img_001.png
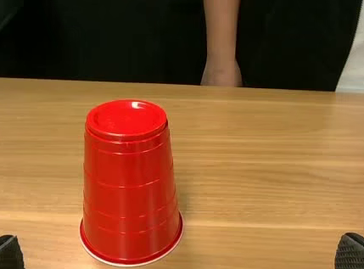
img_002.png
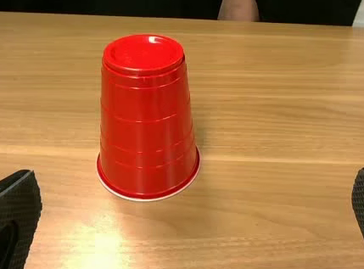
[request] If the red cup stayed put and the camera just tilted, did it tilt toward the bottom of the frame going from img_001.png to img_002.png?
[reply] yes
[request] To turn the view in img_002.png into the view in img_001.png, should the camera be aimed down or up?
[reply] up
